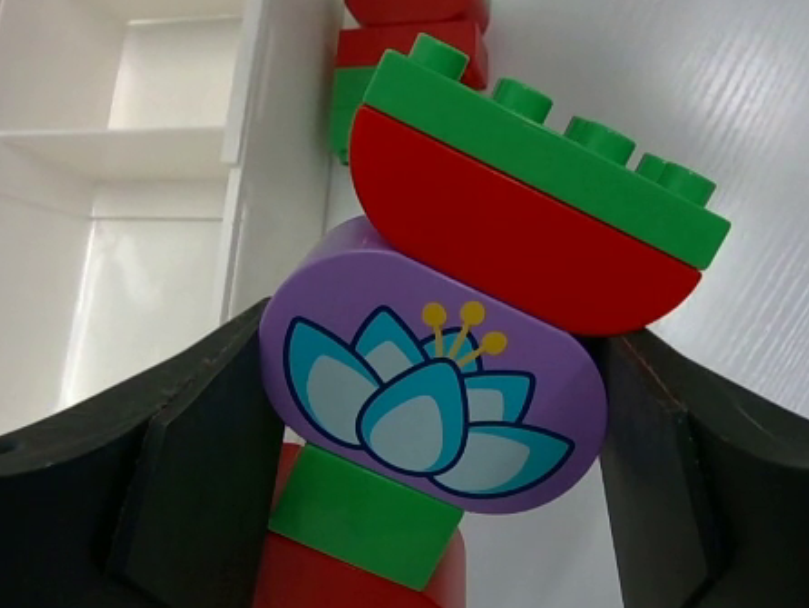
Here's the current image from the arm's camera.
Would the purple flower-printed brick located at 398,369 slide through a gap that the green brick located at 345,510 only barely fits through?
no
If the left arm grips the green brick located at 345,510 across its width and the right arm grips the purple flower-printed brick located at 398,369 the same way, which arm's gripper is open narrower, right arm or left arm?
left arm
